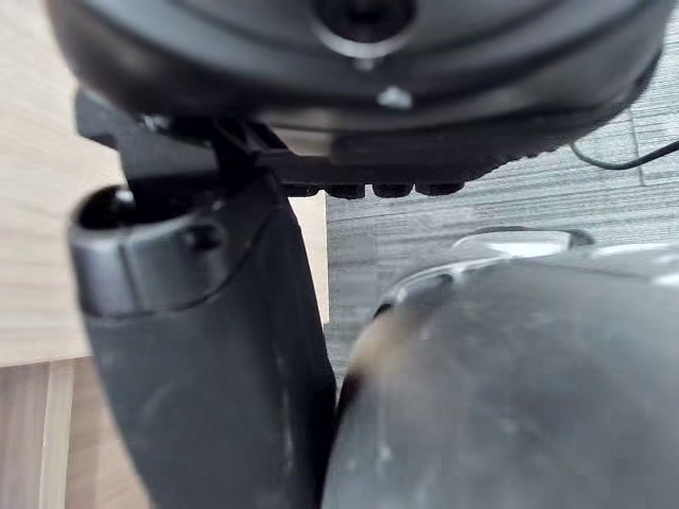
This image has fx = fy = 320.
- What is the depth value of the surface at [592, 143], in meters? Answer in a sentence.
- The distance from the camera to the surface at [592, 143] is 0.555 meters.
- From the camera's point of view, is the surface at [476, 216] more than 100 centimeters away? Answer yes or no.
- No
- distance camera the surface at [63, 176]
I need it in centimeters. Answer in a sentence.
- The camera is separated from the surface at [63, 176] by 23.2 centimeters.
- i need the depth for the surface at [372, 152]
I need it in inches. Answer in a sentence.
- The distance between the lens and the surface at [372, 152] is 2.5 inches.
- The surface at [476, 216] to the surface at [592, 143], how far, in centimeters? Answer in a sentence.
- The vector from the surface at [476, 216] to the surface at [592, 143] has a length of 22.2 centimeters.
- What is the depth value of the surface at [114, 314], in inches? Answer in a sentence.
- The z-distance from the camera to the surface at [114, 314] is 1.8 inches.
